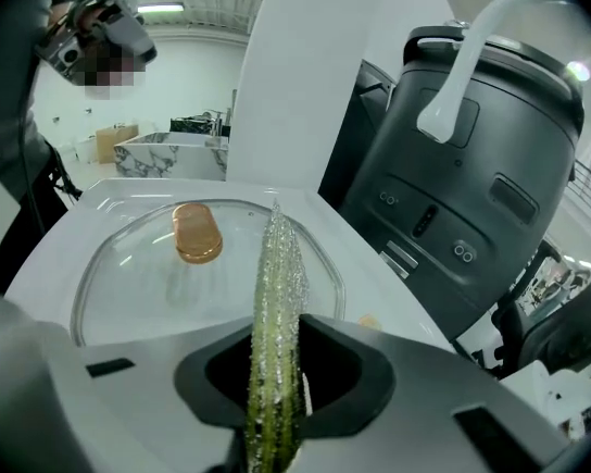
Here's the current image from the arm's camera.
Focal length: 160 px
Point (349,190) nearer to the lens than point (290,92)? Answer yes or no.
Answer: No.
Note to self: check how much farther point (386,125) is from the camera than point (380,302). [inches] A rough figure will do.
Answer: 9 inches.
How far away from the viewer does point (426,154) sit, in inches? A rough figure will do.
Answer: 12 inches.
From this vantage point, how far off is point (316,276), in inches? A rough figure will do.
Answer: 8 inches.
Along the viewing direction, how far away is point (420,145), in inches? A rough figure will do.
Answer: 13 inches.
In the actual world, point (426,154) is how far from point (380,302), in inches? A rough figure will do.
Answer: 15 inches.
